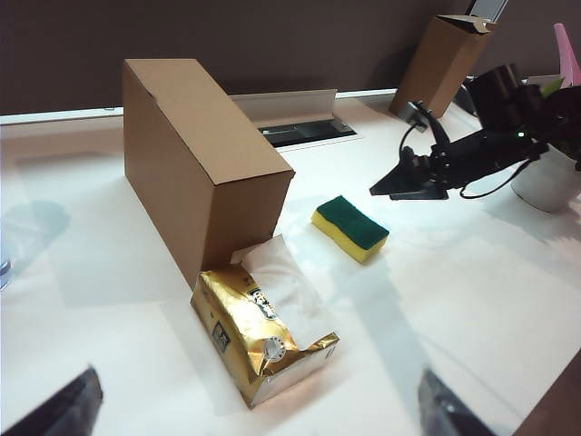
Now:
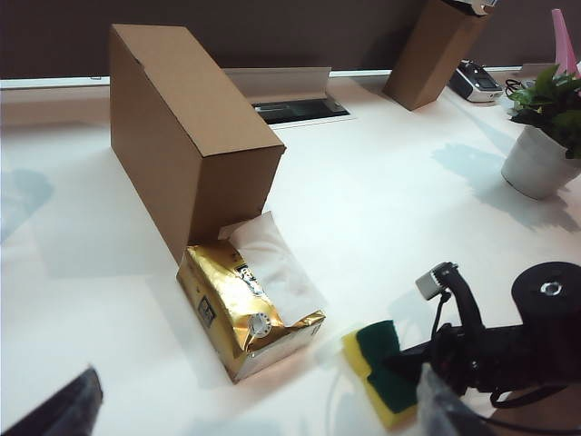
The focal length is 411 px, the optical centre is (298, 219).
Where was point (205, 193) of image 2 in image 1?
[217, 219]
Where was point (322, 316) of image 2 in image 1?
[336, 338]
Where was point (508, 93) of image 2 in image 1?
hidden
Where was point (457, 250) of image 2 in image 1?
[469, 265]
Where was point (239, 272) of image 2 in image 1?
[252, 295]
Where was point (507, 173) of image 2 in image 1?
[518, 187]
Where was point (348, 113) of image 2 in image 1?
[355, 132]
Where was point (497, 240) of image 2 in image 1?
[510, 255]
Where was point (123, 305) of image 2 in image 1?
[139, 332]
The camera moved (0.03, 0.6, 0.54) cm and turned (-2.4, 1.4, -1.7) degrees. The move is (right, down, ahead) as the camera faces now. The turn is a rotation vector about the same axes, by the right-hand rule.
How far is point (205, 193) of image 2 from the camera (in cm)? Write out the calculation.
In image 1: (217, 219)
Lens distortion: small
Without the rotation = (217, 219) rotated by (2.4, -1.4, 1.7) degrees = (207, 199)
Shift in y = 199 - 193 = 6 px, too small to triangulate
Depth by eye: about 39.3 cm
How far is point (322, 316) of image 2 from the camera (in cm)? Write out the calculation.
In image 1: (336, 338)
Lens distortion: small
Without the rotation = (336, 338) rotated by (2.4, -1.4, 1.7) degrees = (322, 320)
Shift in y = 320 - 316 = 4 px, too small to triangulate
Depth by eye: about 43.6 cm
